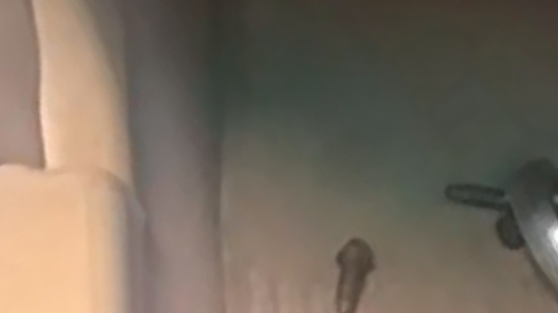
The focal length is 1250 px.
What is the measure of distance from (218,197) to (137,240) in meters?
0.14

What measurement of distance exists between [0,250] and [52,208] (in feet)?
0.07

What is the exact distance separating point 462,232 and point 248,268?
3.98 inches

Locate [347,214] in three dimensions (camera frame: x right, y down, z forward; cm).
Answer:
(3.1, 2.7, 57.6)

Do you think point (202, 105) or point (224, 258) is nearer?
point (224, 258)

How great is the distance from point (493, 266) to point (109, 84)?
0.638ft

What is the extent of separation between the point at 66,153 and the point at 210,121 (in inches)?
6.28

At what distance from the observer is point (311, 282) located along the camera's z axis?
0.54 meters

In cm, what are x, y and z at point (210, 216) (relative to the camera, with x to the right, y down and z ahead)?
(-2.9, 2.6, 54.8)

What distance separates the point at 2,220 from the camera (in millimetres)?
409

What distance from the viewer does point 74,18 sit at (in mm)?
448

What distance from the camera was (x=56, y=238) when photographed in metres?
0.41

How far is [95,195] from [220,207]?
5.70 inches

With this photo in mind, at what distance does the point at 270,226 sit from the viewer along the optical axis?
1.838ft

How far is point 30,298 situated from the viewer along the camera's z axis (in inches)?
15.32

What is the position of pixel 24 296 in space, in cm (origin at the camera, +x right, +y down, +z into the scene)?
(-7.7, 4.2, 39.0)

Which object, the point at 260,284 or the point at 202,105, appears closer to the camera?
the point at 260,284

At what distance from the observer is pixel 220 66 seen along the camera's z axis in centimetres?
63.8

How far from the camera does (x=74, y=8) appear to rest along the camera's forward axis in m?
0.45

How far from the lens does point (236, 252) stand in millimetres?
541
